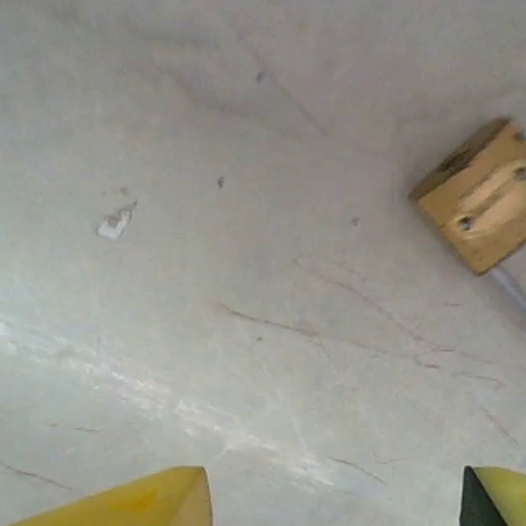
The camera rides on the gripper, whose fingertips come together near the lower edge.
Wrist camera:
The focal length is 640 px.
Looking at the image, is the brass padlock at pixel (x=490, y=196) situated on the gripper's left or right?
=> Right.
wrist view, how much up or down to line the jaws with the brass padlock at pixel (x=490, y=196)?
=> 1.9 cm up.
What is the distance between the camera and the brass padlock at pixel (x=490, y=196)?
=> Approximately 15.0 cm.
